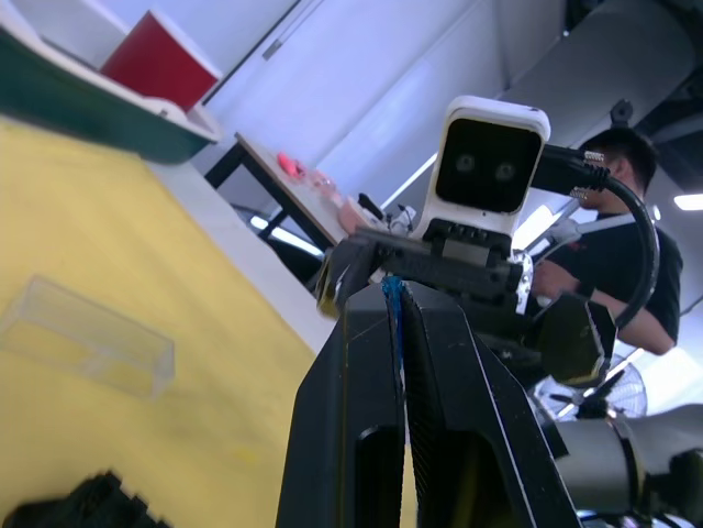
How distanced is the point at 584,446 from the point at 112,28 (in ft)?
2.506

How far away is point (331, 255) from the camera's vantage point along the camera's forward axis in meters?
0.182

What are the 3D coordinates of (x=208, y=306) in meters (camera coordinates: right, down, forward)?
(-0.139, 0.043, 0.422)

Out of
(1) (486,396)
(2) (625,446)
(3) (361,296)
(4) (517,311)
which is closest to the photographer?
(1) (486,396)

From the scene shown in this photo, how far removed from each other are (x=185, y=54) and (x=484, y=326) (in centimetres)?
54.1

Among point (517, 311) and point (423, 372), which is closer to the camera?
point (423, 372)

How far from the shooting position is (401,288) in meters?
0.091

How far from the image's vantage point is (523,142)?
17.8cm

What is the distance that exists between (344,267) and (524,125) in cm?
9.2

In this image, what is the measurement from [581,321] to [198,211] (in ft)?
1.857

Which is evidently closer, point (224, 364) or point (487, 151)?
point (487, 151)

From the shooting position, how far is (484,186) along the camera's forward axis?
0.194m

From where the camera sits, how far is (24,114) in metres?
0.411

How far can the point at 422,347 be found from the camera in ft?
0.233

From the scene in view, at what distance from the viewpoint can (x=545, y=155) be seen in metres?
0.189

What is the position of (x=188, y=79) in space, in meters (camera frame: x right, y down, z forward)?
(-0.217, -0.242, 0.575)

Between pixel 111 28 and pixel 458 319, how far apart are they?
737 millimetres

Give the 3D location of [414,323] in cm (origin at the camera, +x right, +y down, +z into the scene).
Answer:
(1.1, 1.1, 7.7)

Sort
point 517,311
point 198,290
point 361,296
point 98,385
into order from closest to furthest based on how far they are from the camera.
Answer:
point 361,296, point 517,311, point 98,385, point 198,290

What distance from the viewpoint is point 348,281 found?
0.172 meters

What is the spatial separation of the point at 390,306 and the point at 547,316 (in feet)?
0.413

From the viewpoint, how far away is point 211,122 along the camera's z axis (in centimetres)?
70.5

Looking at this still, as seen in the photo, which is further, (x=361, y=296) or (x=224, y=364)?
(x=224, y=364)
